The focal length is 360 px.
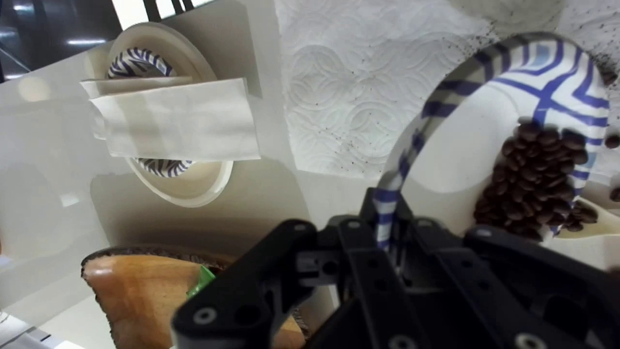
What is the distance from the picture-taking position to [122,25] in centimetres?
42.8

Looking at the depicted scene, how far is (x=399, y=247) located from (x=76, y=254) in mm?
801

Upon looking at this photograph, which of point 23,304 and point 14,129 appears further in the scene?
point 23,304

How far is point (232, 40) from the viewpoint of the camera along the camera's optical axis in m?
0.360

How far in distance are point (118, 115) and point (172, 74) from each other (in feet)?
0.325

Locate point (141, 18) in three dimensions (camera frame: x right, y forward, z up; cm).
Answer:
(-19.7, 40.9, 18.1)

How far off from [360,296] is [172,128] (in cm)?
35.7

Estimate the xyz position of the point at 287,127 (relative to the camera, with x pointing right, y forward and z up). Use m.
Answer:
(-0.026, 0.363, 0.050)

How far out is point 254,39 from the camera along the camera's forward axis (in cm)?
34.7

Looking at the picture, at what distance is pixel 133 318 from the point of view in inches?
24.54

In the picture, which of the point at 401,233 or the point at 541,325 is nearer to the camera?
the point at 541,325

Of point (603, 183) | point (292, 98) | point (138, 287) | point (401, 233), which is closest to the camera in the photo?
point (401, 233)

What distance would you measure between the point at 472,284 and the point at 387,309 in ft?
0.082

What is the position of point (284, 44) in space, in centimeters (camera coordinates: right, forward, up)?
(-2.7, 33.4, 12.3)

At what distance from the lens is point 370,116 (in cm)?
31.7

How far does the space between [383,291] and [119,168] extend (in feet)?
1.817

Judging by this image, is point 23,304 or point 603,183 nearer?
point 603,183

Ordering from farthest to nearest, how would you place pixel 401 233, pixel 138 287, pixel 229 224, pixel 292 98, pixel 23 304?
pixel 23 304 > pixel 138 287 > pixel 229 224 > pixel 292 98 > pixel 401 233

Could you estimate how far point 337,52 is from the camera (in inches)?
12.27

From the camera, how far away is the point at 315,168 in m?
0.366

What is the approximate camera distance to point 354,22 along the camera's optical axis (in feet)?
0.969

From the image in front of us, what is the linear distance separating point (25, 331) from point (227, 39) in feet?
4.410

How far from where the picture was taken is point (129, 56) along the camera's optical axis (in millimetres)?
396
